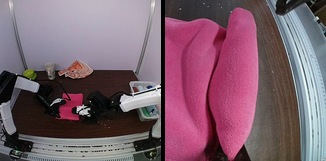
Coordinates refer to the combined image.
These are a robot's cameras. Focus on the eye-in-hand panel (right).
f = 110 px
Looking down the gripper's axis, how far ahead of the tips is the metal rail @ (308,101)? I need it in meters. The metal rail @ (308,101) is 0.098 meters ahead.
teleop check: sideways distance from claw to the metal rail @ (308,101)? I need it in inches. Estimate: 6.1 inches to the right.
